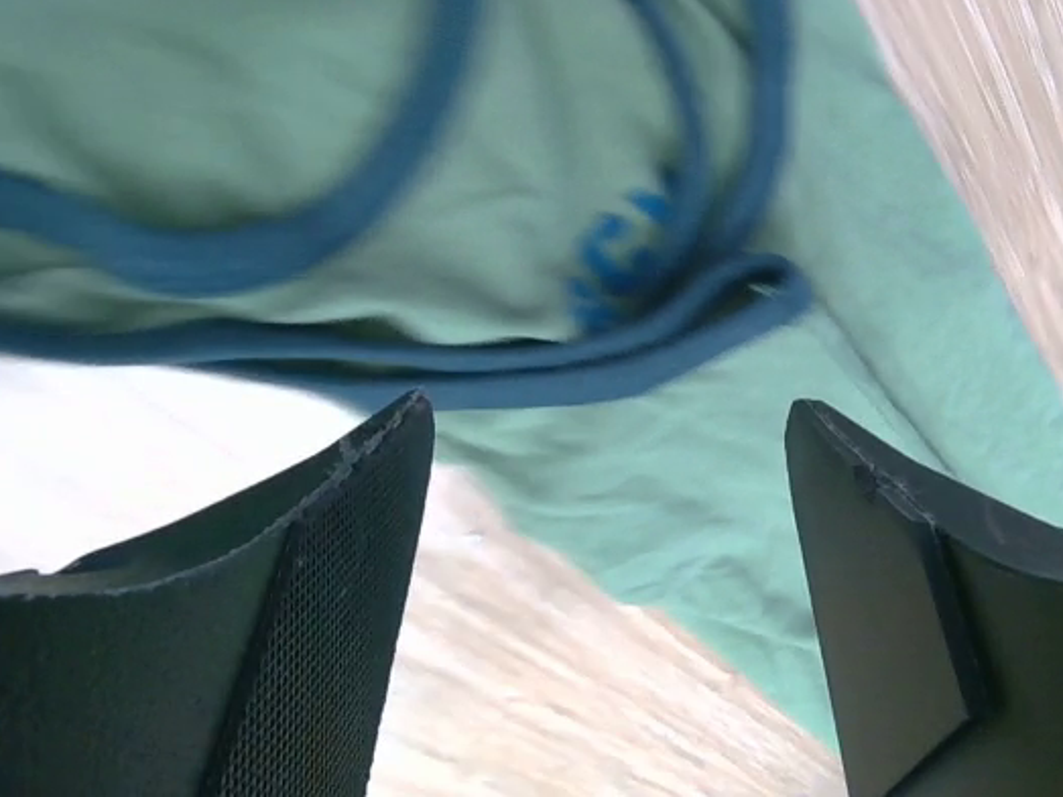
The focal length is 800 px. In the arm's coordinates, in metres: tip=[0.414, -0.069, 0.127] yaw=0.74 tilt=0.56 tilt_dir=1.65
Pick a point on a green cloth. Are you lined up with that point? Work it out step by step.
Green cloth: at (210, 13)
Going straight down, the gripper lands at: (484, 223)
Gap right in the picture ~ -0.065 m
Gap up in the picture ~ 0.064 m
Picture right, in the arm's axes = (cos(yaw), sin(yaw)) = (cos(0.74), sin(0.74)) = (0.738, 0.674)
Picture up, in the arm's axes = (-sin(yaw), cos(yaw)) = (-0.674, 0.738)
Move = gap right * picture right + gap up * picture up = -0.065 * (0.738, 0.674) + 0.064 * (-0.674, 0.738) = (-0.091, 0.003) m
New position = tip + move = (0.414, -0.069) + (-0.091, 0.003) = (0.323, -0.066) m
Length of the move = sqrt((-0.091)**2 + 0.003**2) = 0.091 m
Lined up (within 0.02 m)? 0.091 >= 0.02, so no
